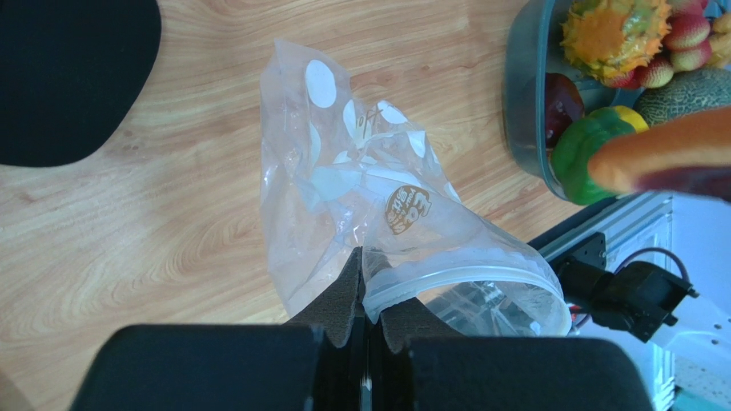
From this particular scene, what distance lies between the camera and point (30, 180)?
0.257 m

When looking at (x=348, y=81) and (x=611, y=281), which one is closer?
(x=348, y=81)

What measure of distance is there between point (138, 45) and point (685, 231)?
88.5 cm

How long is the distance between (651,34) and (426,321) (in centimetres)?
45.0

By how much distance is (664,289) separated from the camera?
17.06 inches

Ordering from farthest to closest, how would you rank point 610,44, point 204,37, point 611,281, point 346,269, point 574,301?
point 574,301, point 611,281, point 610,44, point 204,37, point 346,269

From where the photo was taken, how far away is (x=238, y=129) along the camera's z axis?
313mm

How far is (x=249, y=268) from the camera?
0.341 meters

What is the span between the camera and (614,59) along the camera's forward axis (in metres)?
0.389

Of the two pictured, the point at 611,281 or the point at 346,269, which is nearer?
the point at 346,269

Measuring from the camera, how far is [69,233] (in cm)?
27.3

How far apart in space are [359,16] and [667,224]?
2.286ft

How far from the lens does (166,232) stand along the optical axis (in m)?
0.304

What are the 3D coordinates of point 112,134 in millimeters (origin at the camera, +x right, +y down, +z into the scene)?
(-192, -56, 273)

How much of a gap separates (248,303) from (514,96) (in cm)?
34.8

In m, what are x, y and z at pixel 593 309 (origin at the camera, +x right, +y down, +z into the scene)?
(0.296, 0.133, 0.489)

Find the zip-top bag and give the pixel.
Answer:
(361,193)

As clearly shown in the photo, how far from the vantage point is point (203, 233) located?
1.040 feet
